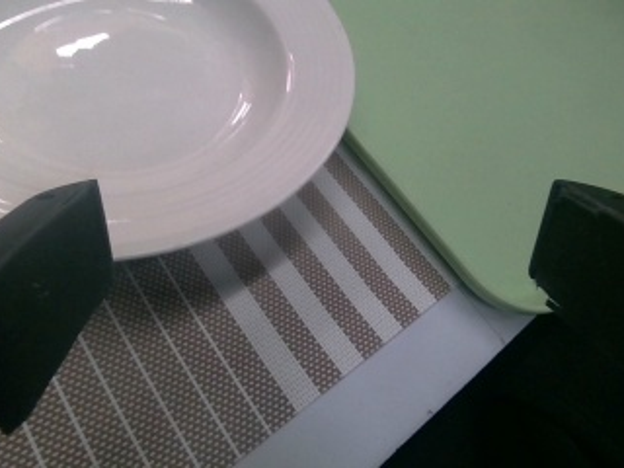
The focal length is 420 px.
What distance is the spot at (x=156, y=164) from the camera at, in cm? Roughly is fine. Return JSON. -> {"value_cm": 18}
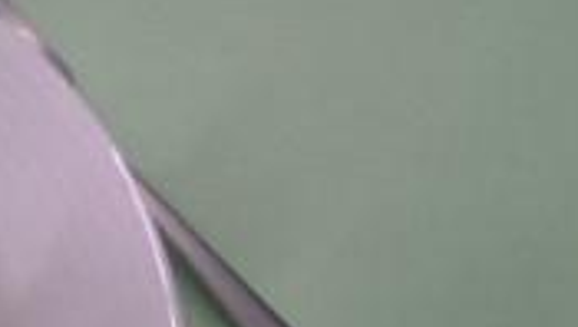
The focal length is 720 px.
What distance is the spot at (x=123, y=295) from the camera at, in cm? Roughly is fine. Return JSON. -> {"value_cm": 13}
